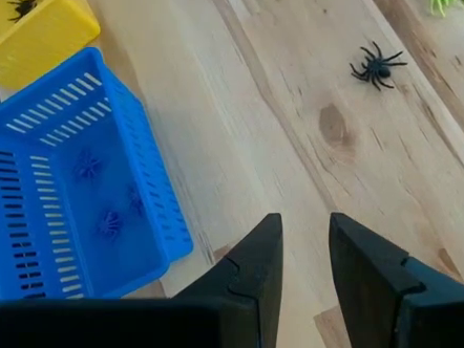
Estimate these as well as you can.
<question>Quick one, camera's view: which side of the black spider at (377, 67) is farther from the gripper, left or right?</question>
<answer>right</answer>
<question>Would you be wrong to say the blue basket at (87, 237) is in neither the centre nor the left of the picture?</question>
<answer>yes</answer>
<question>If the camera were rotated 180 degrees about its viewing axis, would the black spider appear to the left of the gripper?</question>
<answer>yes</answer>
